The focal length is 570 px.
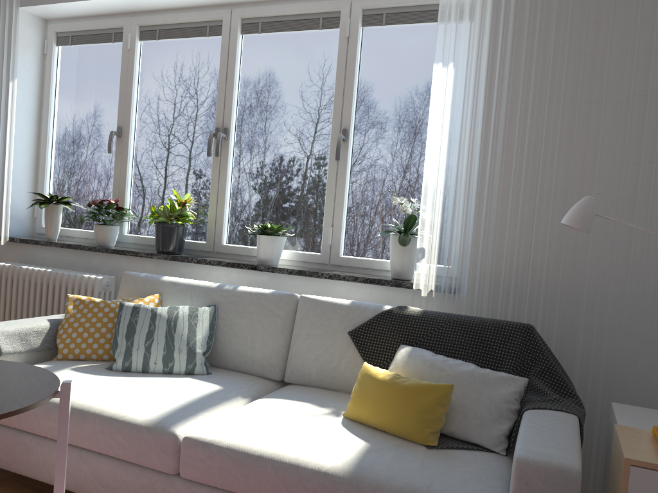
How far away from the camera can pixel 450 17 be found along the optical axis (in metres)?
2.59

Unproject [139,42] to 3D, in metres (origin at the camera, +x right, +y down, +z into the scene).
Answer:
(-1.22, -1.38, 3.68)

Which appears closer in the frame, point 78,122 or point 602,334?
point 602,334

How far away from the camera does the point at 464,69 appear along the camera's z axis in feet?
8.52

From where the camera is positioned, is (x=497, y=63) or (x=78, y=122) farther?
(x=78, y=122)

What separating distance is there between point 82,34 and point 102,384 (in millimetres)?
2669

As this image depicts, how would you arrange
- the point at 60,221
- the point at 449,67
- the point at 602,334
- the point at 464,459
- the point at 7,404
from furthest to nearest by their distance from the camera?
the point at 60,221 → the point at 449,67 → the point at 602,334 → the point at 464,459 → the point at 7,404

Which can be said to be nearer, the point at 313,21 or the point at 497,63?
the point at 497,63

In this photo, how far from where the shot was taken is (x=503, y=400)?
198 cm

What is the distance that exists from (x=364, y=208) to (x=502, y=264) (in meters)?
0.88

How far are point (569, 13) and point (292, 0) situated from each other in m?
1.54

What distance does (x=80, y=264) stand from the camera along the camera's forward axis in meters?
3.56

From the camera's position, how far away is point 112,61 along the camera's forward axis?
378 cm

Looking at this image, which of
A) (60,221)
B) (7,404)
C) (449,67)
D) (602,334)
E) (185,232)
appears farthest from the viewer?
(60,221)

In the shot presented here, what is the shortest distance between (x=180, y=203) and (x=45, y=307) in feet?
3.37

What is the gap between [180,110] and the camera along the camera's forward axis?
11.7ft

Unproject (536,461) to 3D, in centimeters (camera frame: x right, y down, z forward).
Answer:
(54, 53, 148)

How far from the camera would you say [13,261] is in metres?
3.79

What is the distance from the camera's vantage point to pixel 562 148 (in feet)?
8.00

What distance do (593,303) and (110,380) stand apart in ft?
6.62

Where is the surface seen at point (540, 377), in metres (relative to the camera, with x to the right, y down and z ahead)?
(0.80, 0.46, 2.16)

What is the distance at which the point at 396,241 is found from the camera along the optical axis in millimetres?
2825

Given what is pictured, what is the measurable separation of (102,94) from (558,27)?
9.35 ft
